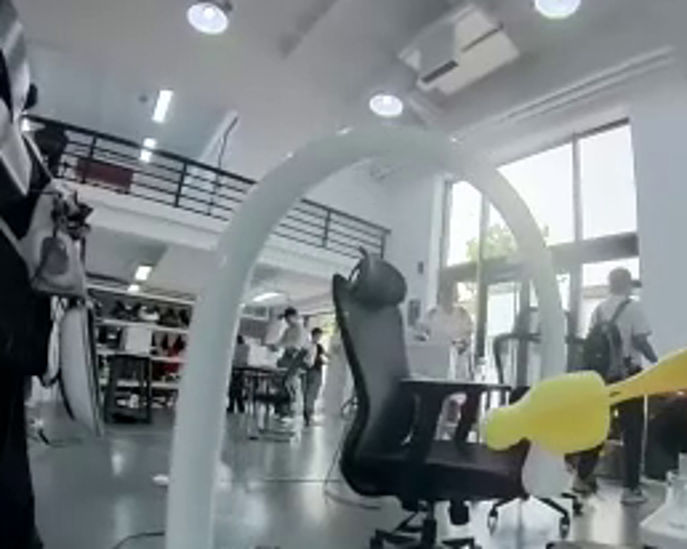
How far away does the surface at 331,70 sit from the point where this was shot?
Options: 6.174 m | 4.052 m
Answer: 6.174 m
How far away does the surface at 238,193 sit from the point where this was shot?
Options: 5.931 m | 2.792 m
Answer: 5.931 m
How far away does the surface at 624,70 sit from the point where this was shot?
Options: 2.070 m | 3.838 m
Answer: 3.838 m
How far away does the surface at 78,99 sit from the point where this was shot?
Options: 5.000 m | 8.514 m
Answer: 5.000 m
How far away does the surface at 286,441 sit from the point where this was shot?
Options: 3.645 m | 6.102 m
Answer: 3.645 m
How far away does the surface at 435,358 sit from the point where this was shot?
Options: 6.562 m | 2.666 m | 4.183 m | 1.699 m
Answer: 2.666 m
